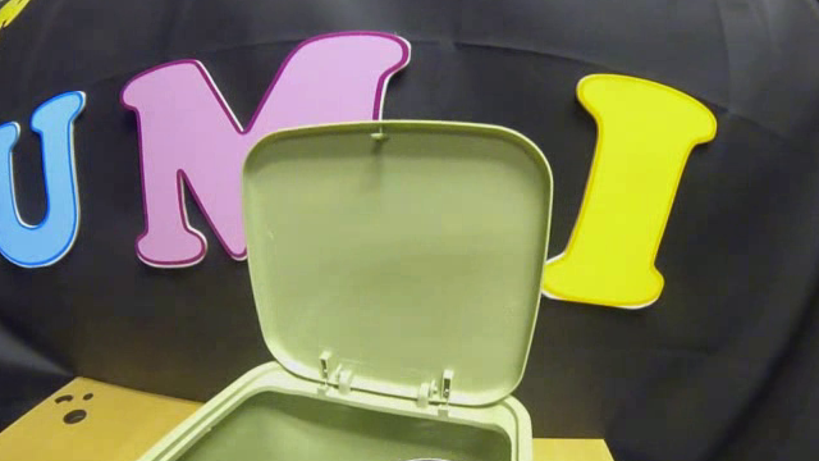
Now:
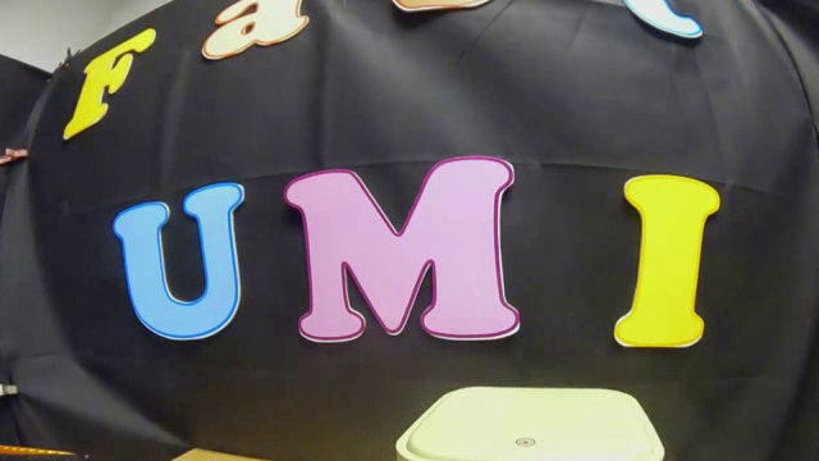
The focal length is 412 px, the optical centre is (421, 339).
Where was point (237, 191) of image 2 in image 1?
[78, 99]
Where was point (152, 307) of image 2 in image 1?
[7, 235]
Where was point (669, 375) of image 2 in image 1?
[608, 341]
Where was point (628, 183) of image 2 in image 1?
[586, 80]
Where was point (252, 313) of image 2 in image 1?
[94, 235]
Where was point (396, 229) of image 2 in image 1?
[241, 126]
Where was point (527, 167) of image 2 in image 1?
[434, 46]
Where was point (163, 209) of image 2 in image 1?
[14, 129]
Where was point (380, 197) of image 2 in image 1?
[227, 88]
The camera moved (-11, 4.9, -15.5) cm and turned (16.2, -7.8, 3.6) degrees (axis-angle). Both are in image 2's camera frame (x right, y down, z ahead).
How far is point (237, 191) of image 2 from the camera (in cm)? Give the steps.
In image 1: (78, 99)
Lens distortion: too large to triangulate
Depth by eye: about 59.6 cm
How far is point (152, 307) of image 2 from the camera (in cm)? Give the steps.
In image 1: (7, 235)
Lens distortion: too large to triangulate
Depth by eye: about 66.3 cm
